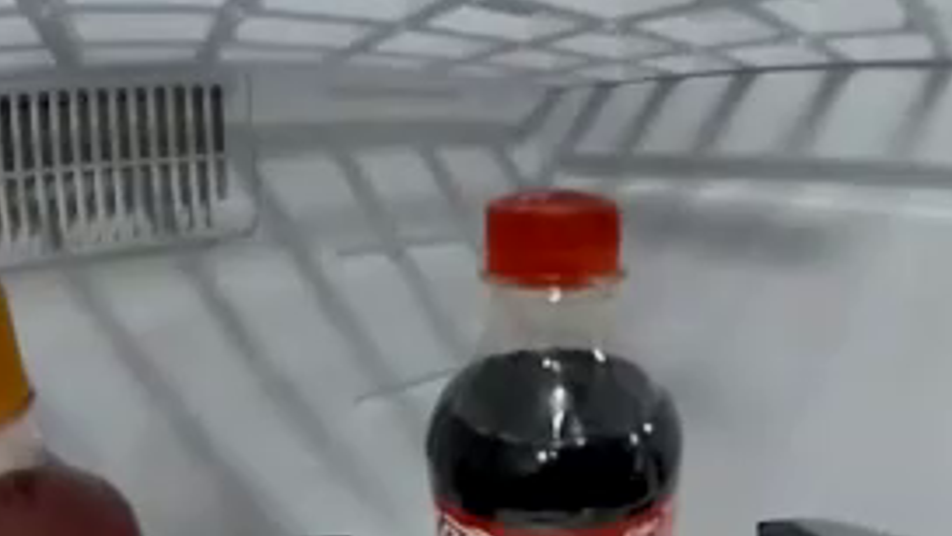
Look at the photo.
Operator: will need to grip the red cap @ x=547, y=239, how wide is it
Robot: About 1.9 cm
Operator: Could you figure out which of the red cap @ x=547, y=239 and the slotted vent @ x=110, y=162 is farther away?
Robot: The slotted vent
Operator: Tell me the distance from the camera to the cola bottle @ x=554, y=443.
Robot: About 10.2 cm
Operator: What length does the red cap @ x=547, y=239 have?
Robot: About 2.7 cm
